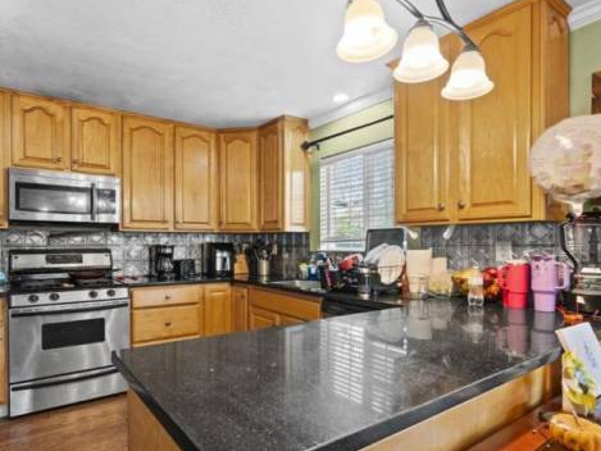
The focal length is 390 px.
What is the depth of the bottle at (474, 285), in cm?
189.9
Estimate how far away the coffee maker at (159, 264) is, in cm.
373.4
